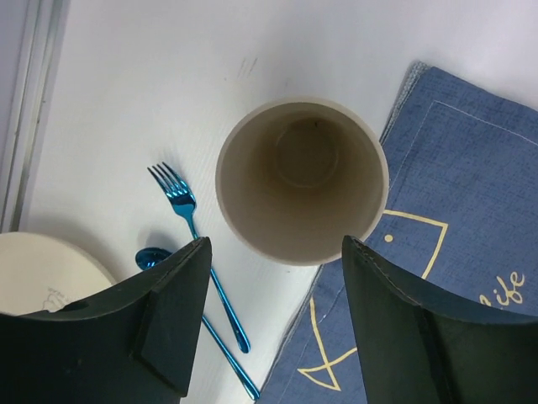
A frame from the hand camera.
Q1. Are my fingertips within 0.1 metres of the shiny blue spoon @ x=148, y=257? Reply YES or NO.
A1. NO

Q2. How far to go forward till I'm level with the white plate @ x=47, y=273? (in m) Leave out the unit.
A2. 0.085

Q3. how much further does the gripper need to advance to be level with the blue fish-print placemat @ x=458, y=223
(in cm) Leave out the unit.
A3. 8.7

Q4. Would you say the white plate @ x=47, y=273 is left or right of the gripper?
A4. left

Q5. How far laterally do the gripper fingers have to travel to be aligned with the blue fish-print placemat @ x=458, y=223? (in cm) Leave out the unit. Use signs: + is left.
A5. -15.7

